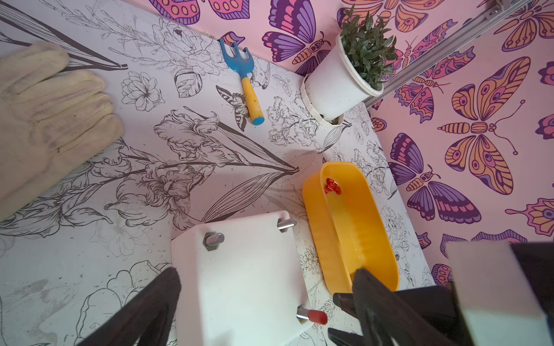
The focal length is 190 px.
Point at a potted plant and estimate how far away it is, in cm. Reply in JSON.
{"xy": [345, 80], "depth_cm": 43.9}
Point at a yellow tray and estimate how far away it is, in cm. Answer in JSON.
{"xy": [351, 239], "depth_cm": 44.0}
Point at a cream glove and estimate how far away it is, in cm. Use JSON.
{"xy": [58, 121], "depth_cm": 21.4}
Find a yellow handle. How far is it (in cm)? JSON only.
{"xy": [254, 109], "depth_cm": 37.9}
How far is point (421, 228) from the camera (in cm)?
67.0
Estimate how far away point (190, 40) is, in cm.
37.9
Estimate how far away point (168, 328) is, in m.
0.085
